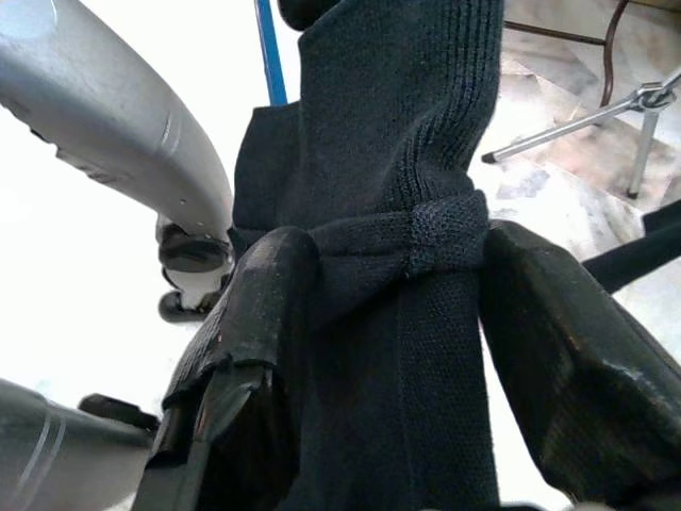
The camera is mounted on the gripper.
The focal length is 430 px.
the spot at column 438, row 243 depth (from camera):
8.0cm
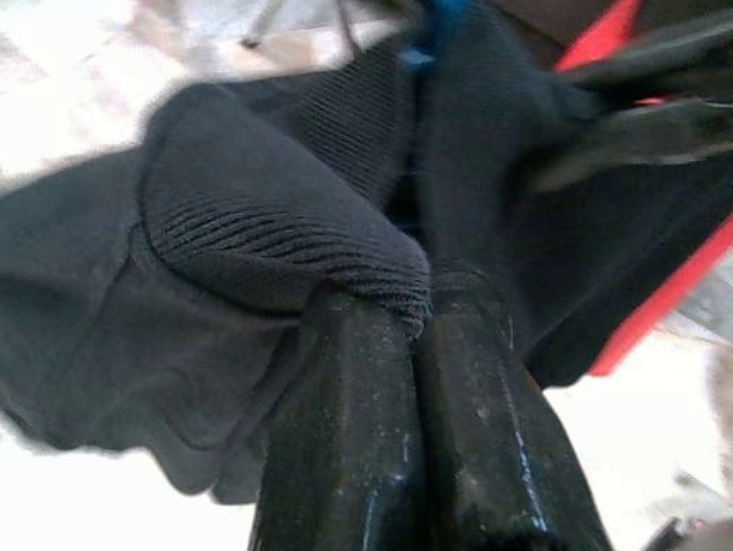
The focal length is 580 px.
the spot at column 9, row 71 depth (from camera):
106.5cm
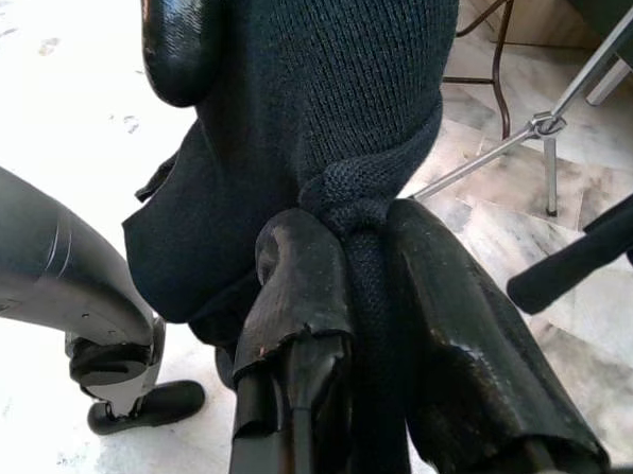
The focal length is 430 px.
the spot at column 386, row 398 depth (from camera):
6.9cm
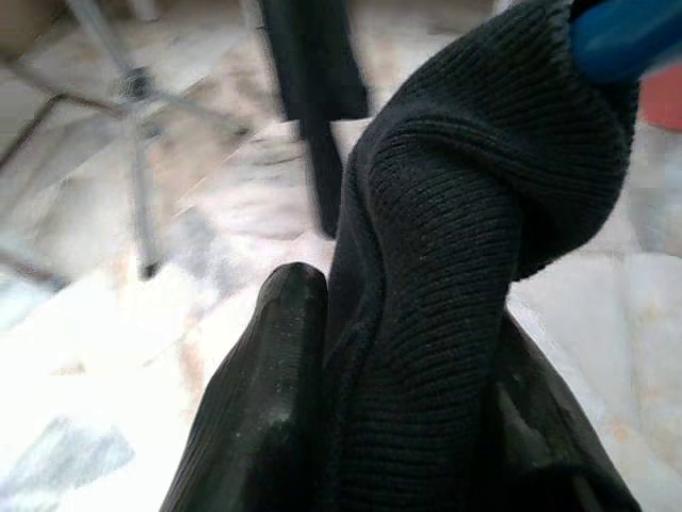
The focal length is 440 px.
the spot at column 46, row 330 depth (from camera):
84.4cm
